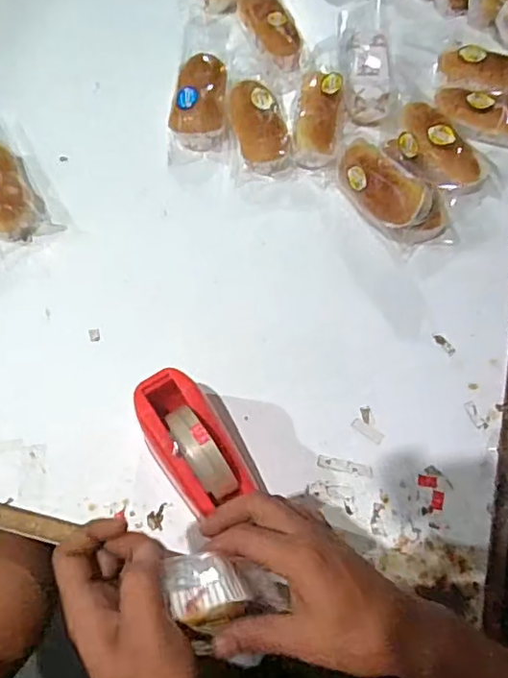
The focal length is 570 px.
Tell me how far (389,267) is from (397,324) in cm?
7.4

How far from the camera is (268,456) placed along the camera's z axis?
628 mm

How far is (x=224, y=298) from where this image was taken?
2.303 feet

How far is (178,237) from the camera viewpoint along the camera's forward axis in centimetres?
73.5

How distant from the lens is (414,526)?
0.592 metres

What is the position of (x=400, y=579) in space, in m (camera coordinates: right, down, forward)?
(0.152, 0.249, 0.570)

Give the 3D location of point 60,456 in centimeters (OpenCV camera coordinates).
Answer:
(-21.9, 13.3, 63.9)

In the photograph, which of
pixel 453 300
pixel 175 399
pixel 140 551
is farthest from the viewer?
pixel 453 300

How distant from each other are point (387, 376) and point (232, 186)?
0.319 metres

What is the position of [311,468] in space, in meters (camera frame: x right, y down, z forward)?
(0.064, 0.143, 0.620)

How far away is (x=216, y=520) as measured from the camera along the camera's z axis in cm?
39.2

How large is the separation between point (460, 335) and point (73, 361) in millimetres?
468

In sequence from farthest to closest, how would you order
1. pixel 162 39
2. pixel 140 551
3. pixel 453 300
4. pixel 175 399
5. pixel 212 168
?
pixel 162 39 → pixel 212 168 → pixel 453 300 → pixel 175 399 → pixel 140 551

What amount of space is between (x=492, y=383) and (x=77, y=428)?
1.593 ft

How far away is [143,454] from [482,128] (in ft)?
2.105

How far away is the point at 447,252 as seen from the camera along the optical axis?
73.1 centimetres

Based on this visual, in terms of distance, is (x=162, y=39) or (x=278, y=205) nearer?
(x=278, y=205)

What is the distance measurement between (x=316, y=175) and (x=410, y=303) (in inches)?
8.91

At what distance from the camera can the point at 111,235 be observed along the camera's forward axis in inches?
29.38

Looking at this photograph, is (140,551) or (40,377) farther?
(40,377)

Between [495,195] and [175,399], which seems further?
[495,195]

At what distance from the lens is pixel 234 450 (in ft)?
1.863

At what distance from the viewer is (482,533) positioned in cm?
58.6
